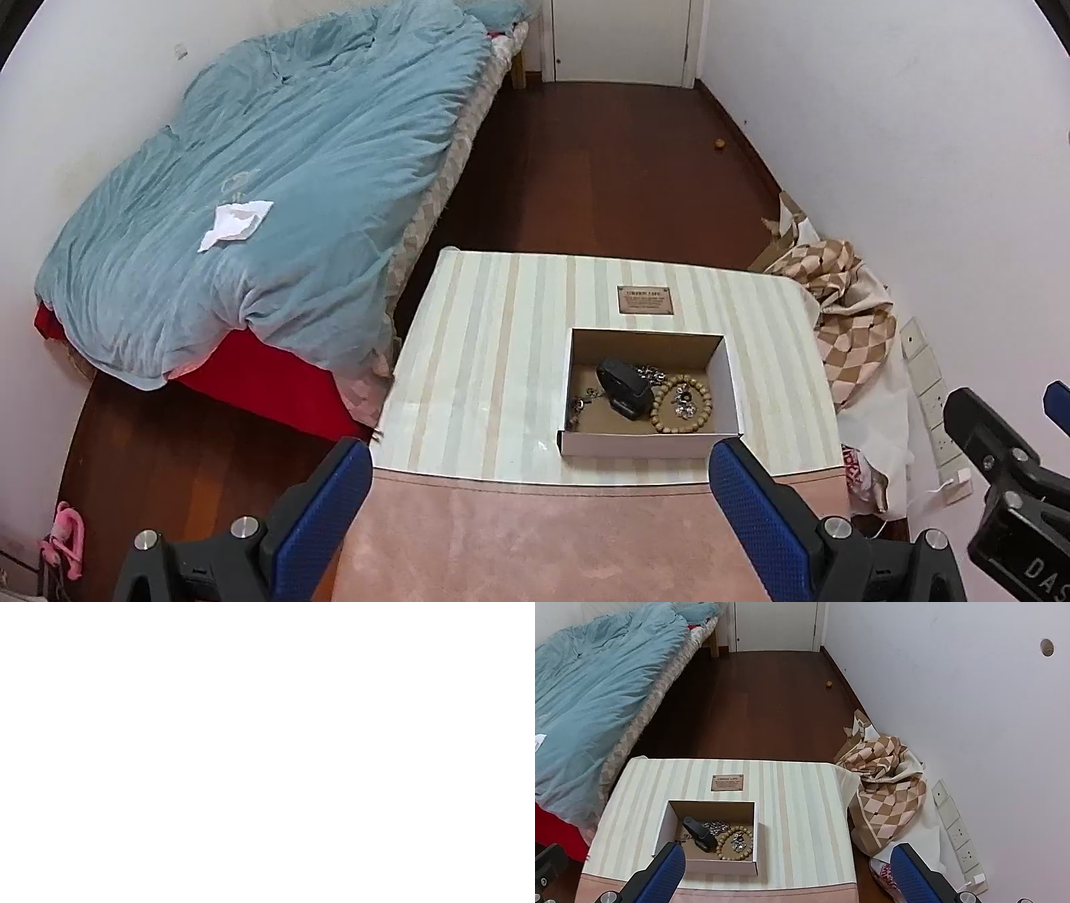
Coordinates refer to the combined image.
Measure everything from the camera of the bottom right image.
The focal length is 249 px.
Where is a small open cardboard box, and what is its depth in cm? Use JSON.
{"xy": [660, 835], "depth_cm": 39.7}
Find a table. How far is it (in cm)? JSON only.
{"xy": [801, 802], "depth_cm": 54.3}
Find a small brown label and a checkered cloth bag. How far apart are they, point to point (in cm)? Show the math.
Small brown label: at (727, 782), depth ≈ 57.0 cm
Checkered cloth bag: at (889, 798), depth ≈ 86.0 cm
Gap across the image ≈ 52.3 cm
Depth gap = 86.0 − 57.0 = 29.0 cm
Total distance = √(gap across the image² + depth gap²) = √(52.3² + 29.0²) = 59.8 cm
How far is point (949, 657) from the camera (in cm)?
66.3
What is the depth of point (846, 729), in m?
1.182
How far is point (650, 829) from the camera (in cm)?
46.8
